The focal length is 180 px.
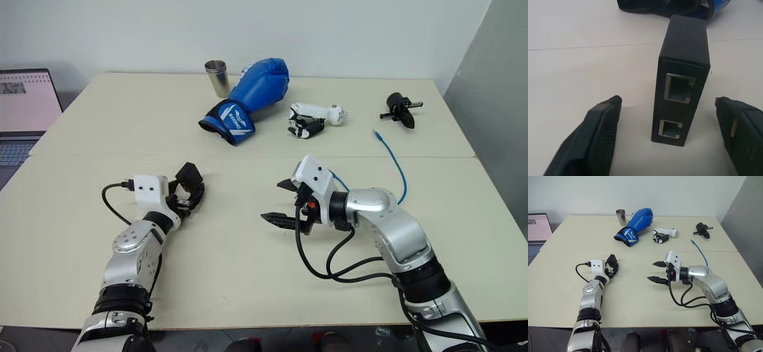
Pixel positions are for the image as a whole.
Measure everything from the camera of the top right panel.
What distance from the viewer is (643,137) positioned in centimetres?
10.0

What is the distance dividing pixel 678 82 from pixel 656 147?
4.4cm

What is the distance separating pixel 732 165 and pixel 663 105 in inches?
1.88

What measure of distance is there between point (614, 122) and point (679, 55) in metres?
0.044

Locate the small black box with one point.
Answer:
(682,80)

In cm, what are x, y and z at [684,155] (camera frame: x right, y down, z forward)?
(2.1, 3.7, 9.3)

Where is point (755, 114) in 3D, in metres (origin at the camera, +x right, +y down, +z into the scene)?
(0.045, 0.011, 0.068)

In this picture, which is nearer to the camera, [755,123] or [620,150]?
[755,123]

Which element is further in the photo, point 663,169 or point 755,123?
point 663,169

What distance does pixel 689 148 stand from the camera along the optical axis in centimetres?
9.5

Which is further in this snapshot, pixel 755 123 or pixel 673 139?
pixel 673 139

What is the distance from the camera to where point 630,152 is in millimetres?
94

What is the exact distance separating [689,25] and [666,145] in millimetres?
69

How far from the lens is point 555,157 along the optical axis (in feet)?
0.205

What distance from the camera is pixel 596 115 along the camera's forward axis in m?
0.072

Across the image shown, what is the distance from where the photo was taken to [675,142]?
0.308 ft

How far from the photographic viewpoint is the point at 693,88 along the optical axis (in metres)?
0.071

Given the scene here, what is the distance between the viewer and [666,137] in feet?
0.305
